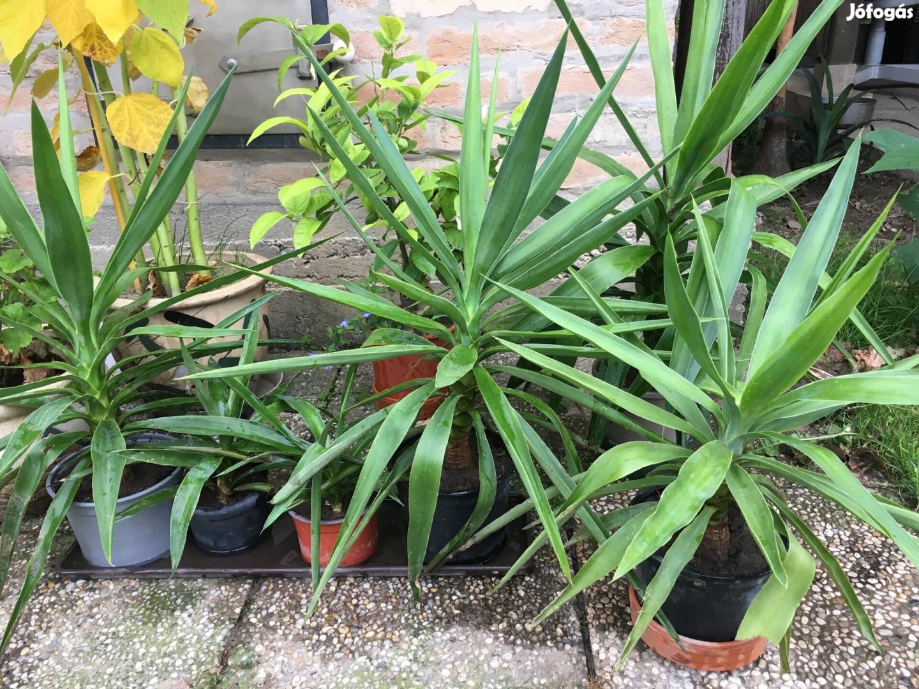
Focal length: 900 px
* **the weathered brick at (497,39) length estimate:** 265 millimeters.
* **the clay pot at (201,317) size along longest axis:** 277 millimeters.
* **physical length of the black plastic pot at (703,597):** 175 millimeters.
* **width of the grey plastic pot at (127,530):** 181 millimeters.
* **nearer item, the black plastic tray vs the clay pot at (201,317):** The black plastic tray.
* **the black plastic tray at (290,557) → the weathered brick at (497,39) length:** 872 millimeters.
